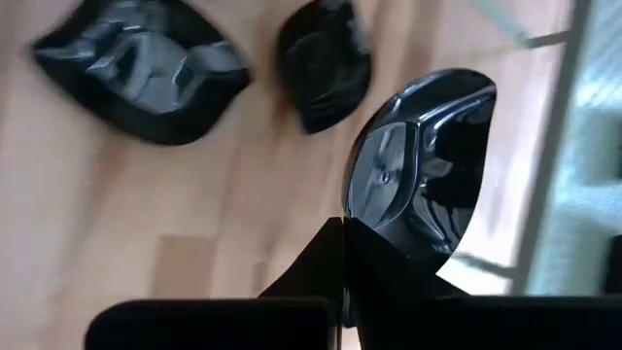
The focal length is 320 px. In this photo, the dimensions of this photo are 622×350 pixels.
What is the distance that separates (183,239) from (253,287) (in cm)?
7.1

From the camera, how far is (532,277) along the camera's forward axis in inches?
7.27

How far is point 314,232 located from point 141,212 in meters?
0.138

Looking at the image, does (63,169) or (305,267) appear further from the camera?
(63,169)

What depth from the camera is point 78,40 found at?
0.156 meters

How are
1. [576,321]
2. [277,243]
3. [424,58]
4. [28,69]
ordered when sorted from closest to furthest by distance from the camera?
1. [576,321]
2. [28,69]
3. [277,243]
4. [424,58]

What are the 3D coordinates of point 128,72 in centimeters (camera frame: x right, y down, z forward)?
(-10.1, -5.5, 16.7)

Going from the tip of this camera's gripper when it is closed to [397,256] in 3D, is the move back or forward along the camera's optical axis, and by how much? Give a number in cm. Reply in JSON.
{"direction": "back", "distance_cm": 3.4}

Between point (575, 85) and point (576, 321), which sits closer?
point (576, 321)

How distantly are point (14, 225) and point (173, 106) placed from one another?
0.353 ft

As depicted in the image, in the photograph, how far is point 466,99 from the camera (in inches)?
5.05

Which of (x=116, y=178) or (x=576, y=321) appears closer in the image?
(x=576, y=321)

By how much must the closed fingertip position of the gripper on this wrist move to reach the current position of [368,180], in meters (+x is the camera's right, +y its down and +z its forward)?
(0.009, -0.017, 0.009)

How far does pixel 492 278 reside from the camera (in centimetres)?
45.8

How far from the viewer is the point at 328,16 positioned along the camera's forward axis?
0.237 metres

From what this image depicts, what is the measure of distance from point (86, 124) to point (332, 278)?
0.620 ft

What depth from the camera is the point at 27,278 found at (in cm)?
17.8

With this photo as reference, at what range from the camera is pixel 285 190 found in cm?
25.9

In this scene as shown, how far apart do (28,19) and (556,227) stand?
32.3cm

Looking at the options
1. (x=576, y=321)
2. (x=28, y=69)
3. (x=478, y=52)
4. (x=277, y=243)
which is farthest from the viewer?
(x=478, y=52)

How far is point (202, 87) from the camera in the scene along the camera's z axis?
0.193 metres

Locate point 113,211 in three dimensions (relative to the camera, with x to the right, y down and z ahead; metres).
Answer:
(-0.128, 0.022, 0.196)

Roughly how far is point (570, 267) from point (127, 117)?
303mm

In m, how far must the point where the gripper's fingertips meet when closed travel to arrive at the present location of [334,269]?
0.041

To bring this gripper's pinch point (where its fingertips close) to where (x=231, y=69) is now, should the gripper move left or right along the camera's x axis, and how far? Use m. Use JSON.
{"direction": "left", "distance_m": 0.065}

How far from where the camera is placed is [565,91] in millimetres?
179

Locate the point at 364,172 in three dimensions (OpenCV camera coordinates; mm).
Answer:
(18, -1, 117)
